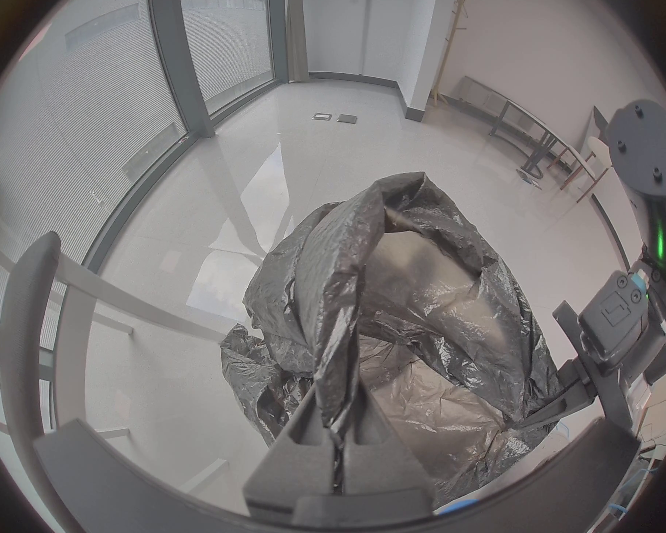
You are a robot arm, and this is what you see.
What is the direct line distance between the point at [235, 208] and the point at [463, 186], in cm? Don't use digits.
one hundred five centimetres
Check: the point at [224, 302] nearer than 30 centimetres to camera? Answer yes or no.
no
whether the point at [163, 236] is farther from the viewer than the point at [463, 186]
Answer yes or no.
no
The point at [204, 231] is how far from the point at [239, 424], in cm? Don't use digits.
sixty-three centimetres
